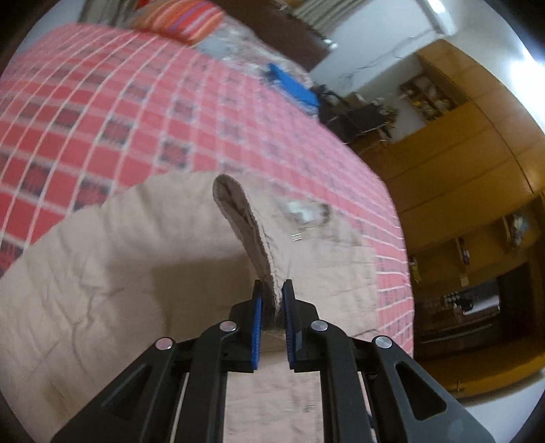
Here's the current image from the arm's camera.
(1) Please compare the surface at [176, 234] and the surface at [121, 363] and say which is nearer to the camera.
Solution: the surface at [121, 363]
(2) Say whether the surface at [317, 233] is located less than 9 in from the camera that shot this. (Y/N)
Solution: N
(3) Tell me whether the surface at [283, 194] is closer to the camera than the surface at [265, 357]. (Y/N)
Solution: N
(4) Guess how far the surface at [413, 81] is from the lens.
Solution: 73.8 in
